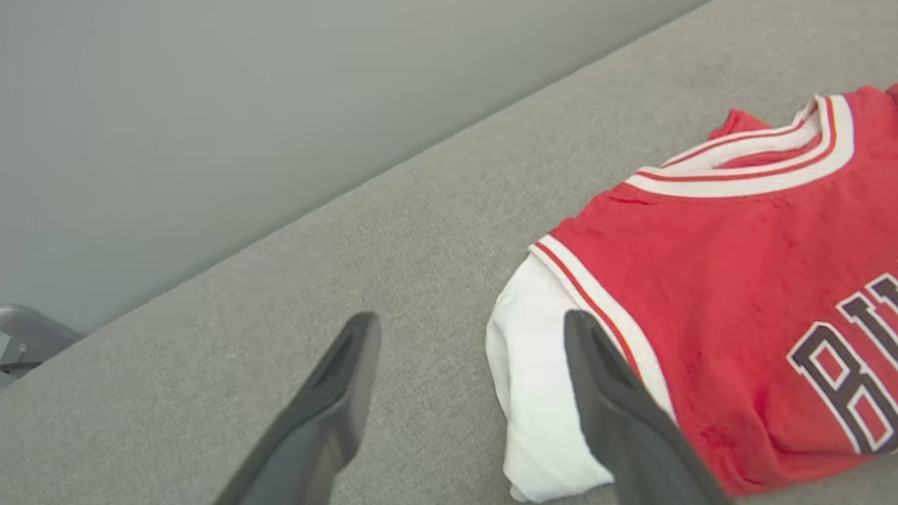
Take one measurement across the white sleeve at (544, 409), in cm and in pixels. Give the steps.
Actual size ≈ 12.1 cm
Edge pixels: (516, 272), (562, 497)
Size in the image = √((562 - 516)² + (497 - 272)²) = 230 px
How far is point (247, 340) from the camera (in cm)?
29.1
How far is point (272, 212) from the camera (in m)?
0.576
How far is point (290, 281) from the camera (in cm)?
31.2
